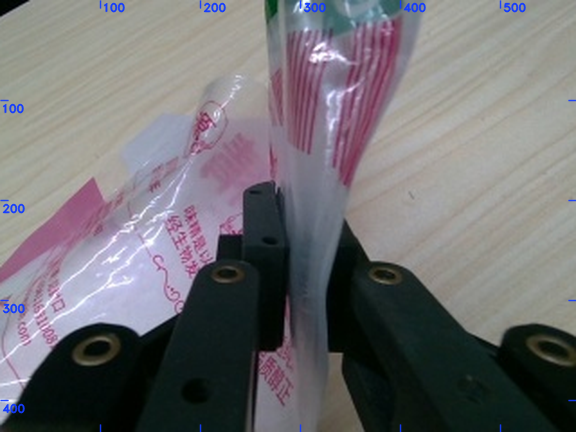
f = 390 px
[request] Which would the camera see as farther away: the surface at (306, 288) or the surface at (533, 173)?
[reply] The surface at (533, 173).
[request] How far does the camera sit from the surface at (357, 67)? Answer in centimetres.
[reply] Approximately 7.3 cm.
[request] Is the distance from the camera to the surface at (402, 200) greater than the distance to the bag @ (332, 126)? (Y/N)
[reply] Y.
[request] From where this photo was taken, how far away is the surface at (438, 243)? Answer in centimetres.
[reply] Approximately 14.1 cm.
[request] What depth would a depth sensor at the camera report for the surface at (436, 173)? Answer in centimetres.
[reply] Approximately 15.5 cm.
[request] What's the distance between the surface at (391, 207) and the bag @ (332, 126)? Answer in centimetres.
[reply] Approximately 8.3 cm.
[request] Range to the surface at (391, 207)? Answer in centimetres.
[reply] Approximately 15.2 cm.
